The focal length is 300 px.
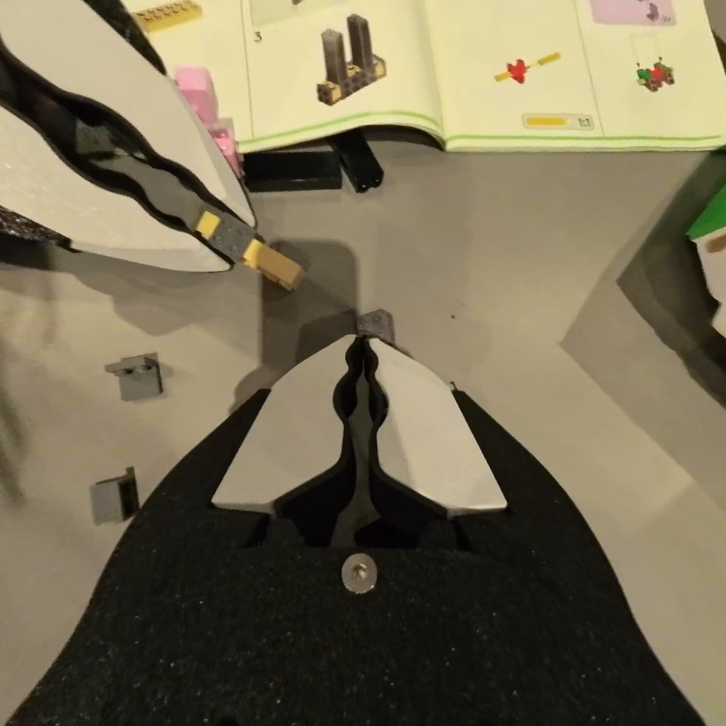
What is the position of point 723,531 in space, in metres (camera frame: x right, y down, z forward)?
(0.196, 0.092, 0.166)

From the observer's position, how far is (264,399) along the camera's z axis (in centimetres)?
9.1

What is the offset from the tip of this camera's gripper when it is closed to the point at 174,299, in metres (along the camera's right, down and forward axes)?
(-0.092, -0.021, 0.004)

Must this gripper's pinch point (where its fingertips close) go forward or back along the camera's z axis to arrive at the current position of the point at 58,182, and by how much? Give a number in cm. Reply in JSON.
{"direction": "back", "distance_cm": 4.3}

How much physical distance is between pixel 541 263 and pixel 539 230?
20mm

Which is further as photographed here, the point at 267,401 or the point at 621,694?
the point at 267,401

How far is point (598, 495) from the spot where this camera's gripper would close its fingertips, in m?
0.148

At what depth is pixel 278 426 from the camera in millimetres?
82

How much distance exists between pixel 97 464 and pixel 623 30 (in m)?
0.394

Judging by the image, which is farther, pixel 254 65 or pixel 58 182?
pixel 254 65

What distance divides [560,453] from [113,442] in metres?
0.218

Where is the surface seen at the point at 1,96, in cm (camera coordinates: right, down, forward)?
(-13.0, -9.5, 10.9)

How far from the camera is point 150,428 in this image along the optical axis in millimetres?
139

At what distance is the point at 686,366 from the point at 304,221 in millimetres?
231

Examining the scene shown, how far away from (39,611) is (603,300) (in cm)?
30.9

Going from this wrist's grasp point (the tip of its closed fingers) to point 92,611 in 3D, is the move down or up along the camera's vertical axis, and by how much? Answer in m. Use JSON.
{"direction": "down", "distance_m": 0.049}

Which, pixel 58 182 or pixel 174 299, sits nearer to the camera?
pixel 58 182

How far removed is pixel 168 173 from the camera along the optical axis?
0.506 feet

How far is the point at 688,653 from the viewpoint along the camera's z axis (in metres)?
0.155

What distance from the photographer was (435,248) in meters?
0.167

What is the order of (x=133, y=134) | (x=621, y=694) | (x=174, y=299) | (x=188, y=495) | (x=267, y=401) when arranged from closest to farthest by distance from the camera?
(x=621, y=694), (x=188, y=495), (x=267, y=401), (x=133, y=134), (x=174, y=299)

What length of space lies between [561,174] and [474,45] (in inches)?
3.68

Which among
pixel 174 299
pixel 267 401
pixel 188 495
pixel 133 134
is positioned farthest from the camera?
pixel 174 299

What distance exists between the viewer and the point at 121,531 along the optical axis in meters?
0.132

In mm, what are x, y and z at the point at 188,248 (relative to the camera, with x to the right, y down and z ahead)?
(-73, -48, 128)

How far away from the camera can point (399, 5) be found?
0.541 ft

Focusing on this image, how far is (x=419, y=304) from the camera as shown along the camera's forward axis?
0.162 m
